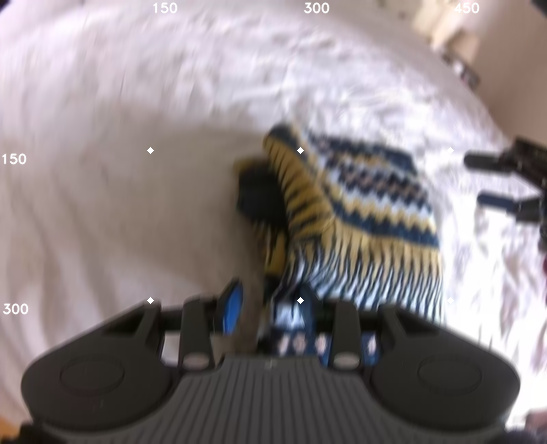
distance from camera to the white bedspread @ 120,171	195 mm
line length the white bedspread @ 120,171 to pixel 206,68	205 mm
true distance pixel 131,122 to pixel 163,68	116 mm
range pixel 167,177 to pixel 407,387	218 mm
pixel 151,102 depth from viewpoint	241 mm
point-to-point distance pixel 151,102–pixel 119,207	141 mm
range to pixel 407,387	46 mm
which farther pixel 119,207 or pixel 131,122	Pixel 131,122
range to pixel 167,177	206 mm
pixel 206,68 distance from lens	298 mm
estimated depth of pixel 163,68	273 mm
